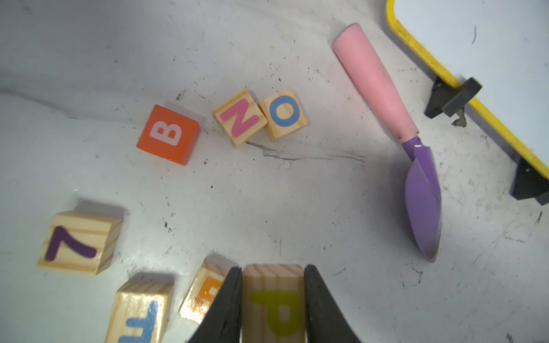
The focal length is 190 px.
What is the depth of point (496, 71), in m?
0.177
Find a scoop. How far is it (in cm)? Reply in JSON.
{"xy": [353, 49], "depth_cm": 16.6}
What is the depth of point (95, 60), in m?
0.134
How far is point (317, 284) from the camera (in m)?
0.079
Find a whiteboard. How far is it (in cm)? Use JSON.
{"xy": [487, 38], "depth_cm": 17.1}
